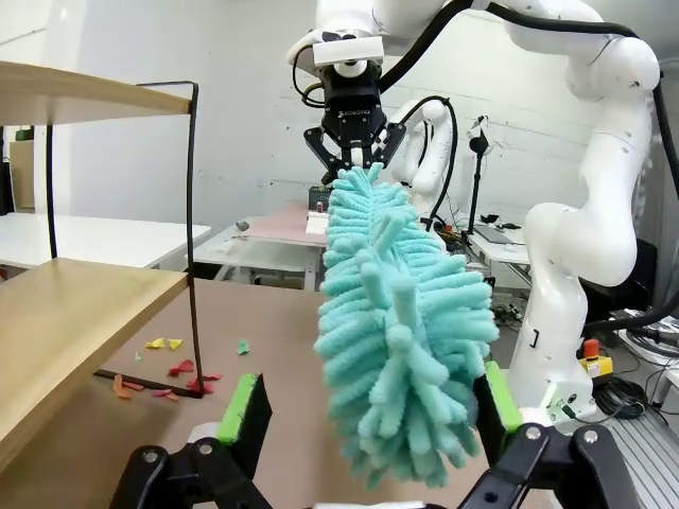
Tell me which of the spot at (185, 68) and the spot at (127, 50) sits nearer to the lens.
Answer:
the spot at (127, 50)
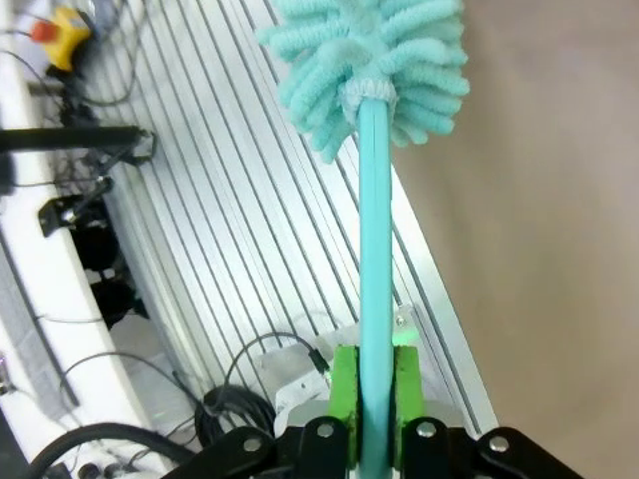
Tell me which of the spot at (24, 415) and the spot at (359, 426) sits nearer to the lens.
Answer:
the spot at (359, 426)
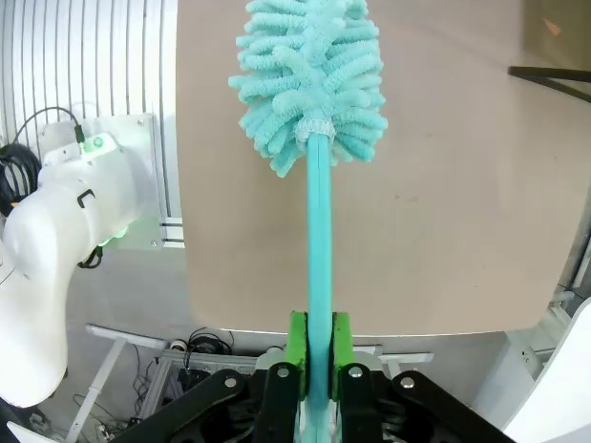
Tell me which of the spot at (91, 431) and the spot at (110, 73) sits nearer to the lens.
Answer:
the spot at (110, 73)
